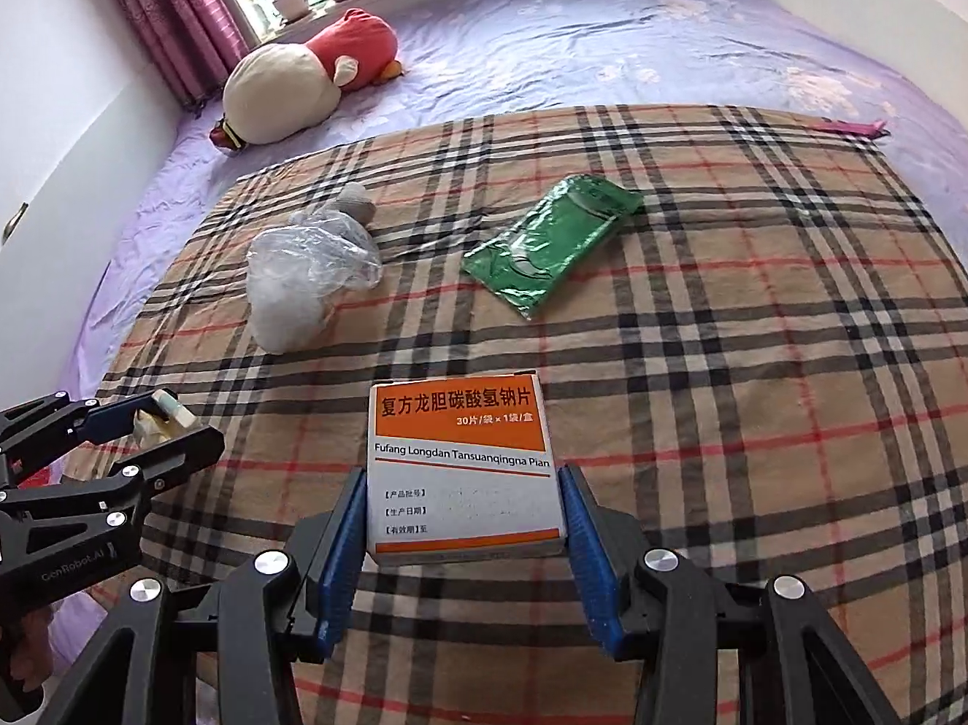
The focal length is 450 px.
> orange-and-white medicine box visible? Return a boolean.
True
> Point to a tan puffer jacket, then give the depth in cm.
Tan puffer jacket not visible
